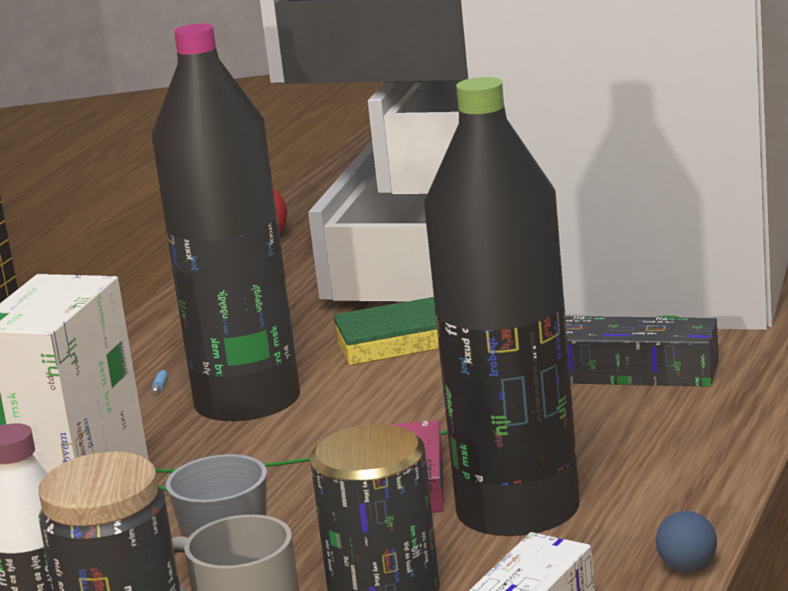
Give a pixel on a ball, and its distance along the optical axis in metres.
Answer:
(686, 541), 1.274 metres

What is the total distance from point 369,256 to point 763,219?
34.7 centimetres

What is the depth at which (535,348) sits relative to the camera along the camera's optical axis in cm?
131.6

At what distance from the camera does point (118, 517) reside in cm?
115.1

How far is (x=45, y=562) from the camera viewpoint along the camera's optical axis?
121.4cm

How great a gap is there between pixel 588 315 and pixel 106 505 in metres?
0.64

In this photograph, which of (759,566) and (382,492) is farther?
(759,566)

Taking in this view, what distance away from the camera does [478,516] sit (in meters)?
1.37

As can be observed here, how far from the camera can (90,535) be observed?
114.9 cm

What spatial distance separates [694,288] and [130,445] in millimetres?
502

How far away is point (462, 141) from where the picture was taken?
50.69 inches

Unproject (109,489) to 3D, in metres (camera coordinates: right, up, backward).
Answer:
(-0.166, -0.113, -1.159)

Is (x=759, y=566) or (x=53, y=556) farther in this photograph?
(x=759, y=566)

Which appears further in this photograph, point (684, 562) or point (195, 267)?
point (195, 267)

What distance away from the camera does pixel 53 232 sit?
4.04 meters

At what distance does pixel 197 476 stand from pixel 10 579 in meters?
0.17

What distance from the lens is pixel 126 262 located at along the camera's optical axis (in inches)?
150.65

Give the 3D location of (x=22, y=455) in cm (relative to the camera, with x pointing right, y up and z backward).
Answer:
(-22.5, -9.7, -120.0)
